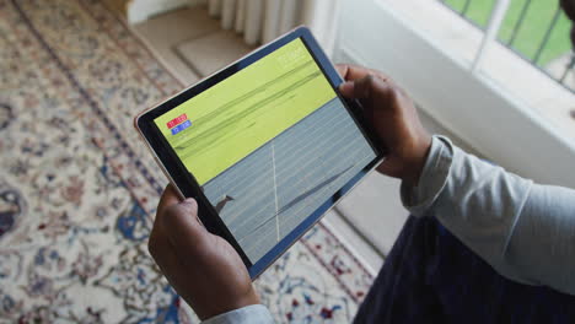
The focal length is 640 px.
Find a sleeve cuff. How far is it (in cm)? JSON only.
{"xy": [429, 178], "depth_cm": 66.1}
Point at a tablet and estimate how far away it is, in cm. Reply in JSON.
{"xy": [264, 145], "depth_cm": 63.4}
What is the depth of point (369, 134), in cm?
69.7
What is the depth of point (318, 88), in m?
0.676
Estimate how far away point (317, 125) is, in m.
0.668
